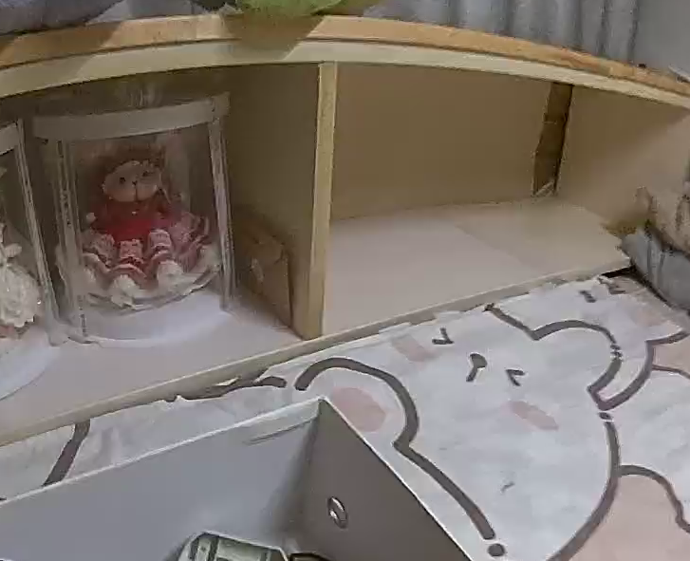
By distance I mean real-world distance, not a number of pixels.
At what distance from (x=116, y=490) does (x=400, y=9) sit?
763 mm

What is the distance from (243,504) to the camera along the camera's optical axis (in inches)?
12.56

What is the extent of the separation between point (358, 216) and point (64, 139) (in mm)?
463

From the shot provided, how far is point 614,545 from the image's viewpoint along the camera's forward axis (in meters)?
0.396

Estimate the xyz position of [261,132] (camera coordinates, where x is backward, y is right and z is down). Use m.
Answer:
(-0.489, -0.068, -0.128)

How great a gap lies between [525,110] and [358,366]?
63.9 cm

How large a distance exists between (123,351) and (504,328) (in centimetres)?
38.1

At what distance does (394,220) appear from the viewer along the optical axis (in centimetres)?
81.7

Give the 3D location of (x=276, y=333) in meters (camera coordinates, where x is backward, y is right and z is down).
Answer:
(-0.532, -0.062, 0.048)

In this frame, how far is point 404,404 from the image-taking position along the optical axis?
49.0cm

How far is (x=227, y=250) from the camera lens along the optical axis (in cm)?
53.1

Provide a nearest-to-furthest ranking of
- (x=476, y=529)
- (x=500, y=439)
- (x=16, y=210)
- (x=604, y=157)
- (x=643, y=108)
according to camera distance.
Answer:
(x=476, y=529), (x=16, y=210), (x=500, y=439), (x=643, y=108), (x=604, y=157)

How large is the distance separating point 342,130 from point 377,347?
0.346 meters

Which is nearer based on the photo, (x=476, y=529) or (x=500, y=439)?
(x=476, y=529)

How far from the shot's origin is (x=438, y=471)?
0.439 meters

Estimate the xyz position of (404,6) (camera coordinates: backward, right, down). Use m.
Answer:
(-0.797, 0.095, -0.408)

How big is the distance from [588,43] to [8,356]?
1101 mm

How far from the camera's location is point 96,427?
1.362 ft

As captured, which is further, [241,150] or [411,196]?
[411,196]

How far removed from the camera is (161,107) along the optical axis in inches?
16.75

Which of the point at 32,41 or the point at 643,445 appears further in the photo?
the point at 643,445

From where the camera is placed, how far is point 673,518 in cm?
42.7

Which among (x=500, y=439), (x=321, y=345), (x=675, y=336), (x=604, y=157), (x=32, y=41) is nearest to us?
(x=32, y=41)
